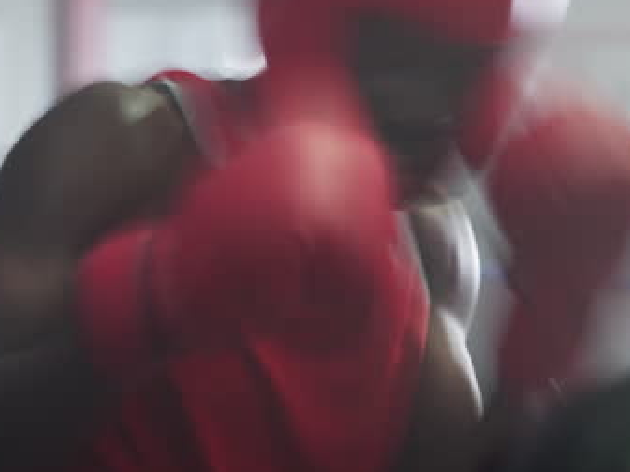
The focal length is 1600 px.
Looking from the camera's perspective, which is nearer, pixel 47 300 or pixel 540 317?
pixel 47 300

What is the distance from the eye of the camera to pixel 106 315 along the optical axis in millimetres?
620

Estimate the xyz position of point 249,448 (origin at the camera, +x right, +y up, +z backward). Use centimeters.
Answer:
(-3, -9, -71)

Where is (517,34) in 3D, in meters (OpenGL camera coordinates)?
(0.09, 0.09, -0.73)

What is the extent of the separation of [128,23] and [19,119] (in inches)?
36.6

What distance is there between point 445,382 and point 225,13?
740 centimetres

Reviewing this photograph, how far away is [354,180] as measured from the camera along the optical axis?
0.63 m

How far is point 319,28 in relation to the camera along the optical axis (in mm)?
701

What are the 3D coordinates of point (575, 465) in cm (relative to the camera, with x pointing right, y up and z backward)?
(6, -5, -35)

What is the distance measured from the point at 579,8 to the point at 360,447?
614cm

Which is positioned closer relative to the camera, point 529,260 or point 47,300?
point 47,300

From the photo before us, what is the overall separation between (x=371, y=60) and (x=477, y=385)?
176 millimetres

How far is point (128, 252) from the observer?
2.06 feet

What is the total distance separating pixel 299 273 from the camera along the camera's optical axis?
62cm

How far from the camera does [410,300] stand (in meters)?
0.75

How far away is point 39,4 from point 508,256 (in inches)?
323

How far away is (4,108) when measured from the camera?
29.8 ft

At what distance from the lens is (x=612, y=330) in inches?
32.6

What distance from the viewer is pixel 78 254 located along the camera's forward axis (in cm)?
68

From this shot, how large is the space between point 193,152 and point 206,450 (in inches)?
5.3
